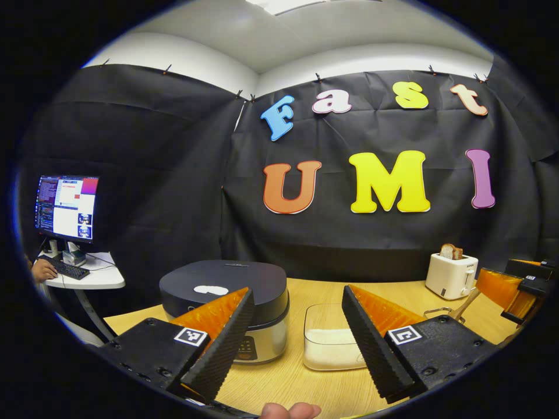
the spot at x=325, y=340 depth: 30.5 cm
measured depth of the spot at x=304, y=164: 85.9 cm
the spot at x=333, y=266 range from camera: 71.7 cm
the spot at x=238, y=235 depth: 98.3 cm
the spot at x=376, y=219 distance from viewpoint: 65.0 cm
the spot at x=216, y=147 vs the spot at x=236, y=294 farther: the spot at x=216, y=147
